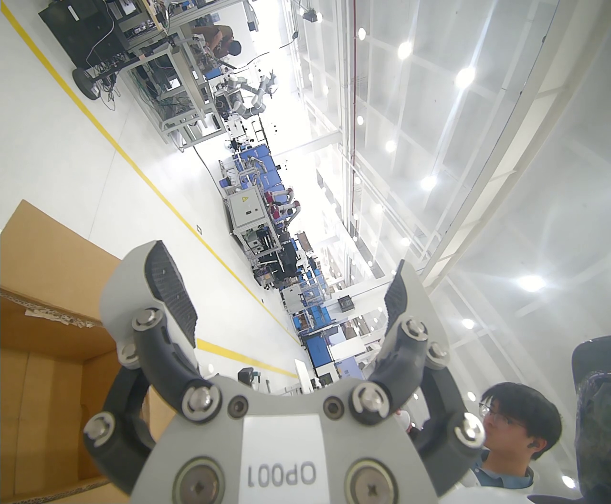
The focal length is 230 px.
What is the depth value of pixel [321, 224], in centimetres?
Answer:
909.7 centimetres.
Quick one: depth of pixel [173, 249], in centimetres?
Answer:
236.6 centimetres.
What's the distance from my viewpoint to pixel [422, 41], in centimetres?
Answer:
501.9 centimetres.
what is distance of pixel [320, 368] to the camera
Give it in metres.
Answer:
7.470 metres.
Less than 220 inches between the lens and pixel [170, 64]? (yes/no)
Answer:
Yes.
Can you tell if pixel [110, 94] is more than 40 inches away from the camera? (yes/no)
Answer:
Yes.
